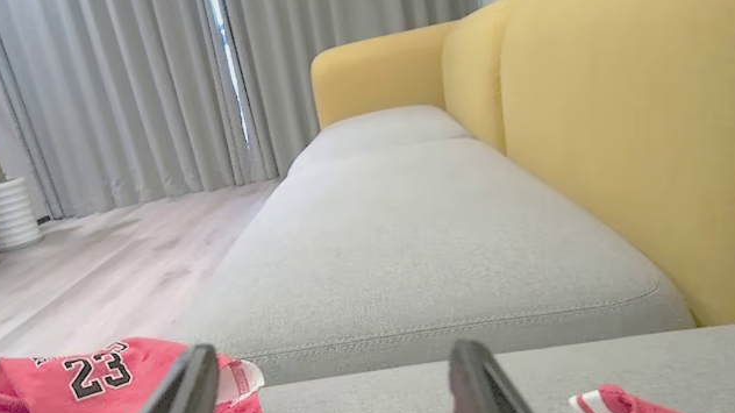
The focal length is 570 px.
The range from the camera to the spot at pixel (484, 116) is 1.71 meters.
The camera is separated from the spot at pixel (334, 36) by 3.62 meters.
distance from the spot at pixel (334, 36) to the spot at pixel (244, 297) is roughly 3.16 meters
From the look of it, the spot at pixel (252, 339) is 0.57 meters from the camera.
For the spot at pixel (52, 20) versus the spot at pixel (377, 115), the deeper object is the spot at pixel (52, 20).
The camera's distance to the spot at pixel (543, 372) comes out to 0.37 meters.
